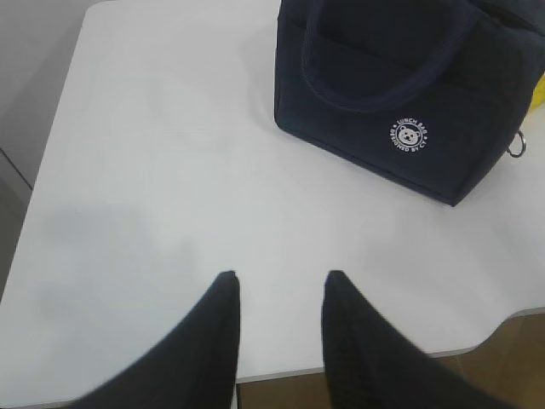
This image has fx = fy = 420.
- Tell me how far into the scene the lunch bag at pixel (401,93) sits, measured from the camera. No need to be exact.
- 14 inches
- From the wrist camera, does the lunch bag at pixel (401,93) show up left or right of the gripper?
- Right
- in my own camera frame should I move up or down so I'm pointing straight at the lunch bag at pixel (401,93)
- Up
